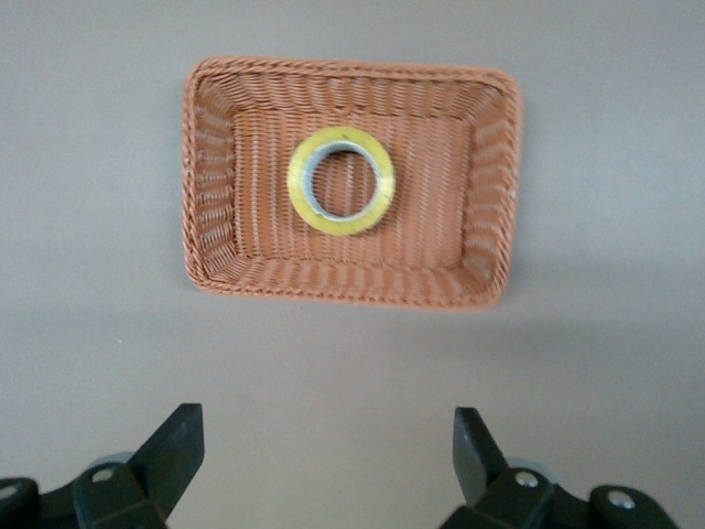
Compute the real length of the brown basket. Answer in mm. 346
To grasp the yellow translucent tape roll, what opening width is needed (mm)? 113
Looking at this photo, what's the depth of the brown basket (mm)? 483
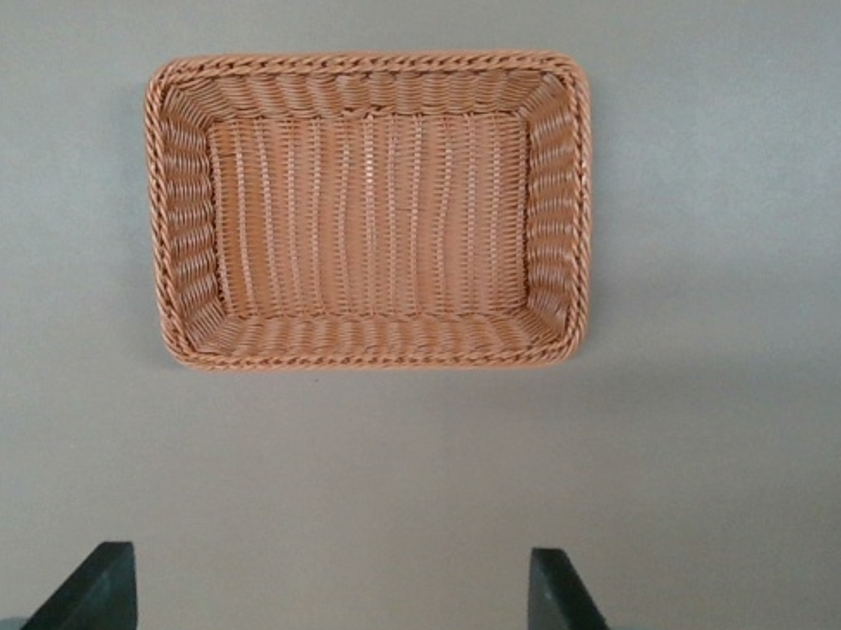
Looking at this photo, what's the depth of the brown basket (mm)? 586
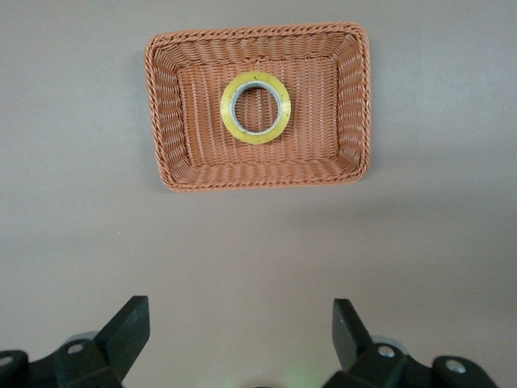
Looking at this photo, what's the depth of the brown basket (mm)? 532
